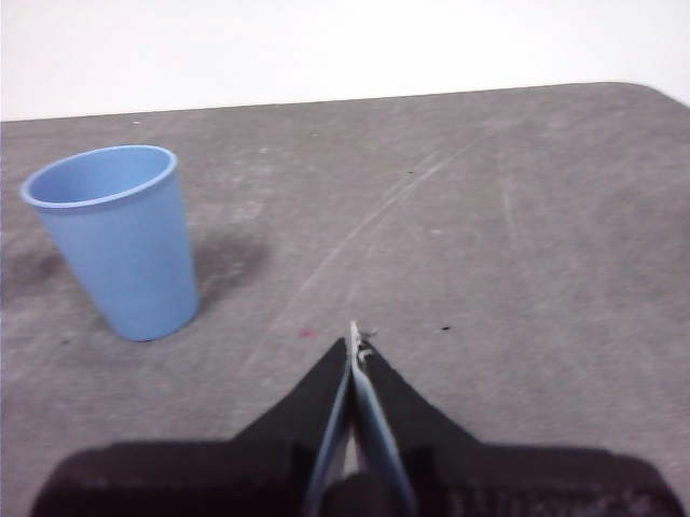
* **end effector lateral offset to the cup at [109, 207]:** 126 mm to the left
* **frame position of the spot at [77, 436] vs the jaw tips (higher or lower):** lower
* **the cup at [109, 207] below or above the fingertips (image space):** above
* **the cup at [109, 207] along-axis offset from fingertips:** 131 mm
